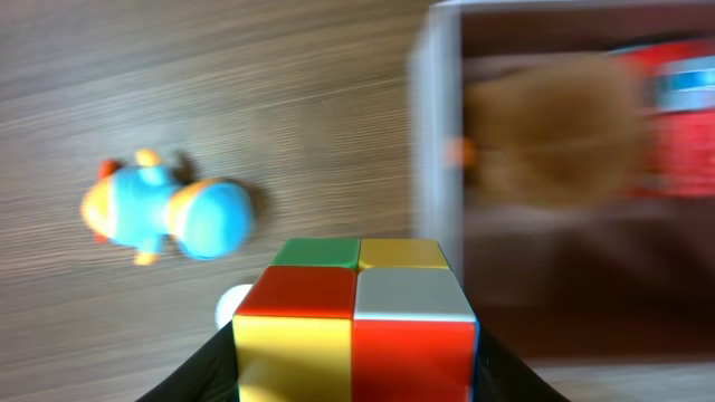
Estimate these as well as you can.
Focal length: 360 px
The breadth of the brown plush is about 9 cm.
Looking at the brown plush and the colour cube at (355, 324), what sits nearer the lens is the colour cube.
